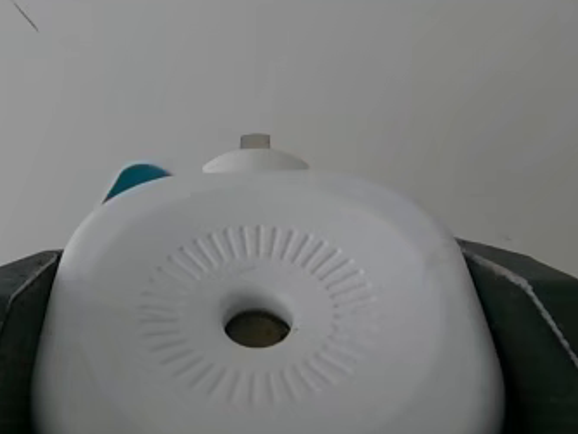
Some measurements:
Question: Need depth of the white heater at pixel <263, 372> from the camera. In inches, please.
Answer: about 3.0 in

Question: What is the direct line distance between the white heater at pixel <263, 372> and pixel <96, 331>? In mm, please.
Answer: about 20 mm

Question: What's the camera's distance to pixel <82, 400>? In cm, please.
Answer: about 7.2 cm

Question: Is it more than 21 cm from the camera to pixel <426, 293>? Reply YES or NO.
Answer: NO

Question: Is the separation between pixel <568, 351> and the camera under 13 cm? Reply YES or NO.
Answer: YES

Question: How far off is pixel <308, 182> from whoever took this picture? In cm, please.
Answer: about 9.9 cm

